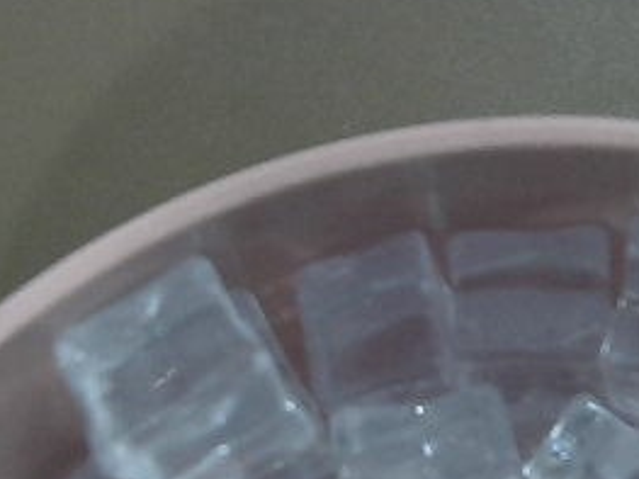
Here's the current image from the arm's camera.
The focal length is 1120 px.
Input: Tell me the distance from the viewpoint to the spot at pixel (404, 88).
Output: 22.6 cm
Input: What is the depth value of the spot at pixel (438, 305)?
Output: 15.6 cm
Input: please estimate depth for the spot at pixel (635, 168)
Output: 13.0 cm
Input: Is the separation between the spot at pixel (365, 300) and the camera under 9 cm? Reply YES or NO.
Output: NO
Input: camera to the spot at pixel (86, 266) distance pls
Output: 12.3 cm
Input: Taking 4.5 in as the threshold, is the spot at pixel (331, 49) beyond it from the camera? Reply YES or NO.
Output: YES
